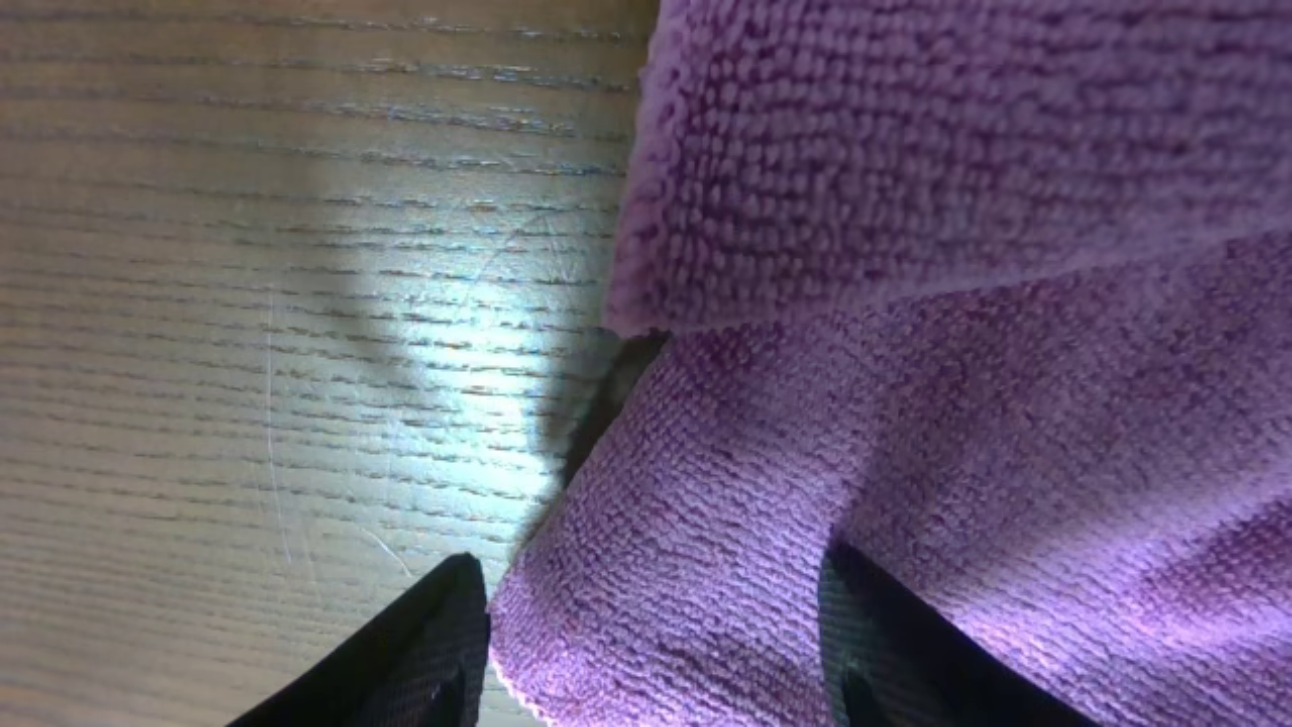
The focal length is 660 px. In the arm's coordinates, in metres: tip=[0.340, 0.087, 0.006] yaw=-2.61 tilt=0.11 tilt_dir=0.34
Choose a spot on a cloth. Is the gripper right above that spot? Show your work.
Cloth: at (1083, 457)
Spot straight below the gripper: (643, 569)
Offset right in the picture ≈ 0.059 m
Offset up in the picture ≈ 0.023 m
Picture right, in the arm's axes = (cos(yaw), sin(yaw)) = (cos(-2.61), sin(-2.61)) = (-0.862, -0.507)
Picture up, in the arm's axes = (-sin(yaw), cos(yaw)) = (0.507, -0.862)
Move = offset right * picture right + offset up * picture up = 0.059 * (-0.862, -0.507) + 0.023 * (0.507, -0.862) = (-0.039, -0.050) m
New position = tip + move = (0.340, 0.087) + (-0.039, -0.050) = (0.301, 0.037) m
Distance to move = sqrt((-0.039)^2 + (-0.050)^2) = 0.063 m
Lined up (within 0.02 m)? 0.063 >= 0.02, so no
